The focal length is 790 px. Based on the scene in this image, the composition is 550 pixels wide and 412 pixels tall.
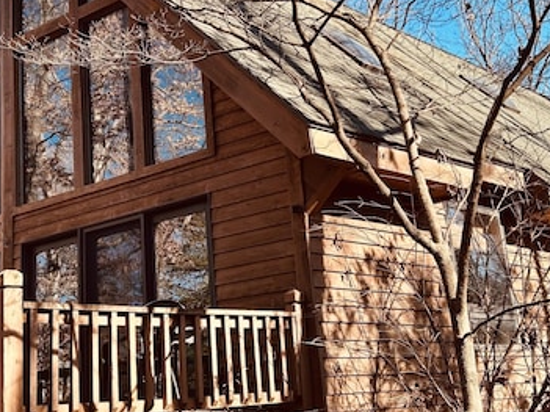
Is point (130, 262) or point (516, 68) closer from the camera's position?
point (516, 68)

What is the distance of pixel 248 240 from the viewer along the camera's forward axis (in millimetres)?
7182

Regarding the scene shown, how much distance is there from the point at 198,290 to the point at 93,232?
178 centimetres

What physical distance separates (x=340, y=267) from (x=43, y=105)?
478 cm

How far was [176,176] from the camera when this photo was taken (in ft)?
25.9

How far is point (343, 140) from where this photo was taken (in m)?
5.36

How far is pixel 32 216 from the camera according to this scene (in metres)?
9.30

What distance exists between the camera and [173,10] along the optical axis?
23.7ft

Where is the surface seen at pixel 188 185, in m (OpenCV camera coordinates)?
(-0.86, -0.20, 7.75)

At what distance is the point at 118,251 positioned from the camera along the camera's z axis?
843 centimetres

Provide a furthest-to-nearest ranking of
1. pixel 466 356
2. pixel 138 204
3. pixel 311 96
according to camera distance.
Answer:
1. pixel 138 204
2. pixel 311 96
3. pixel 466 356

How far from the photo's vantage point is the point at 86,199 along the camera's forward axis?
8721 mm

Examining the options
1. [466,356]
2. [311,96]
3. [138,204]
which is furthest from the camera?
[138,204]

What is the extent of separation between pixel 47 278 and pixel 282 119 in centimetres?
418

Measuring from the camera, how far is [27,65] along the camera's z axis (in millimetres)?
10080

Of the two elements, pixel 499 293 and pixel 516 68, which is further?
pixel 499 293

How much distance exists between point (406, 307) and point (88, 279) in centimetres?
344

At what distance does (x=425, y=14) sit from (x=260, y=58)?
1.52 m

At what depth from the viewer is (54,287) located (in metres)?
8.99

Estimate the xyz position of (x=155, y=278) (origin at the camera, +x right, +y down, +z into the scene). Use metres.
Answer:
(-1.22, 0.74, 7.96)

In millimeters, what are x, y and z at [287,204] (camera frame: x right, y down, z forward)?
(104, -13, 6911)

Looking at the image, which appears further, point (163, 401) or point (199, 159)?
point (199, 159)

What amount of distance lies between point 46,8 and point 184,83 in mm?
2922
